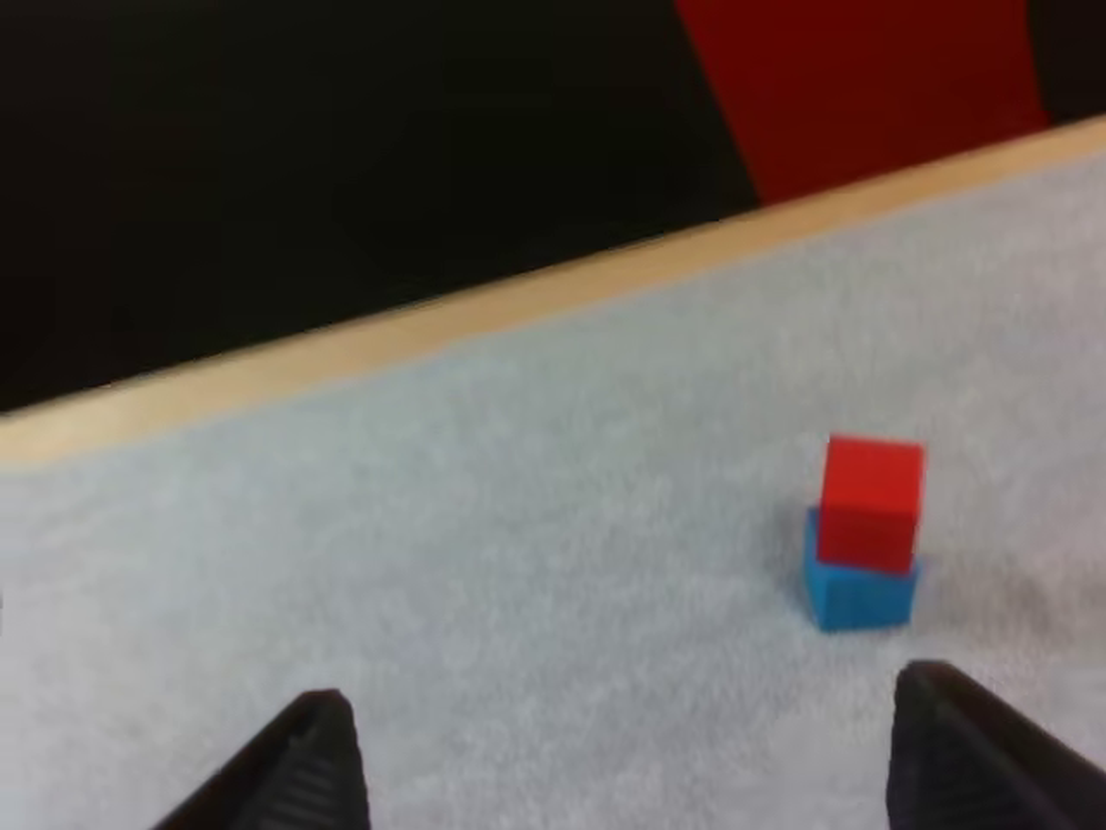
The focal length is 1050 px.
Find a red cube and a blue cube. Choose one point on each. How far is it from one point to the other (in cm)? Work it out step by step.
Red cube: pixel (873, 476), depth ≈ 43.3 cm
Blue cube: pixel (851, 597), depth ≈ 45.3 cm
Offset in the image plane ≈ 5.3 cm
Depth offset = 45.3 - 43.3 = 2.0 cm
Distance = sqrt(offset in the image plane^2 + depth offset^2) = sqrt(5.3^2 + 2.0^2) = 5.7 cm
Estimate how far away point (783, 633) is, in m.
0.48
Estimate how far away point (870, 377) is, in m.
0.58
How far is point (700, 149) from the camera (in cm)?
94.0
